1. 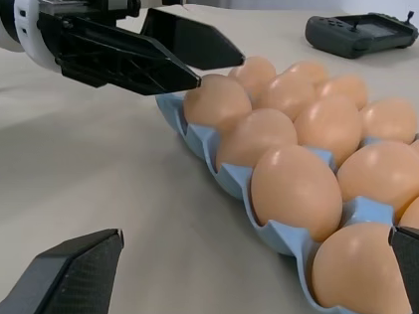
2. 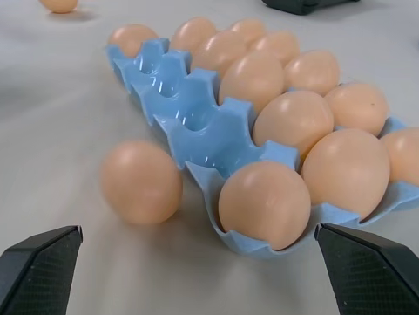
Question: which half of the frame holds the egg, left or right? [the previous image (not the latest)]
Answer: right

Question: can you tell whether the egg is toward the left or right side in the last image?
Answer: left

